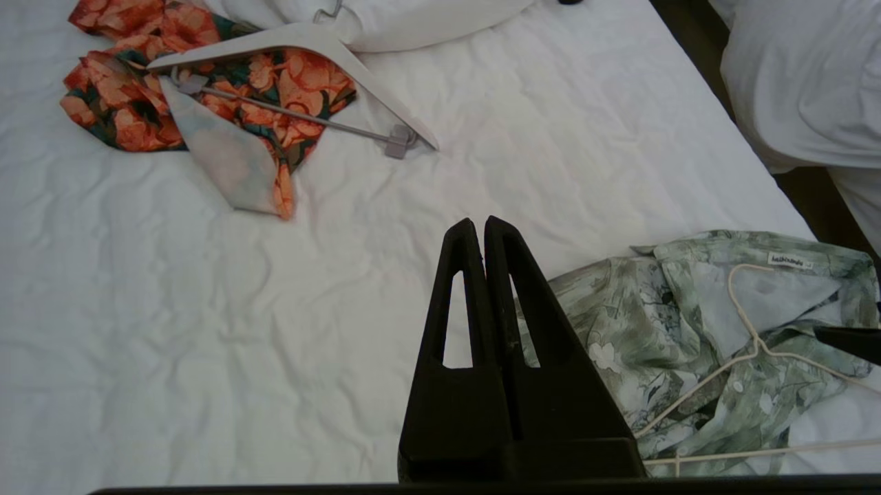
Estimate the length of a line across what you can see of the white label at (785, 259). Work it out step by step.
Actual size ≈ 5.9 cm
Endpoints: (768, 257), (812, 264)
Size in pixels = √((812 - 768)² + (264 - 257)²) = 45 px
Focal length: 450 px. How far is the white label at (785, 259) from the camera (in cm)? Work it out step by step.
Depth = focal length × actual size / size in pixels = 450 × 5.9 / 45 = 59.0 cm
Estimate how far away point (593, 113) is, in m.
0.70
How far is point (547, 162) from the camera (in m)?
0.66
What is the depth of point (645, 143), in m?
0.68
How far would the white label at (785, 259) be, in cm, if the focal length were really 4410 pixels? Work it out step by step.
Depth = focal length × actual size / size in pixels = 4410 × 5.9 / 45 = 578.2 cm
